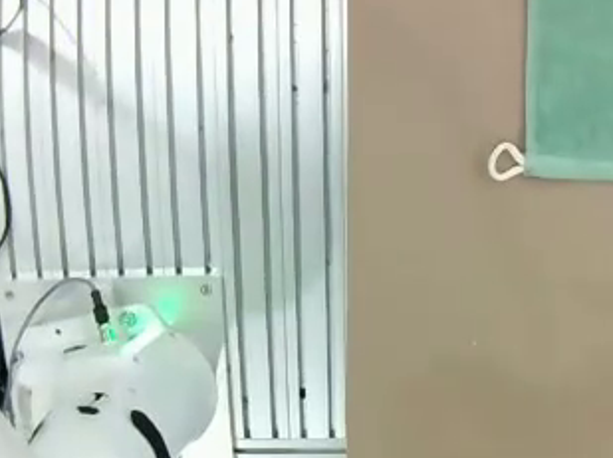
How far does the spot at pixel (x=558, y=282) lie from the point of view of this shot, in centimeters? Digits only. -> 55.3
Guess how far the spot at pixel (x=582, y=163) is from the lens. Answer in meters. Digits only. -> 0.537
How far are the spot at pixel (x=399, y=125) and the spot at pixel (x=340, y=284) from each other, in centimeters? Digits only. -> 21.4
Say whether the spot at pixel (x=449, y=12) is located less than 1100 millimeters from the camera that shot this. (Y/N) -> Y
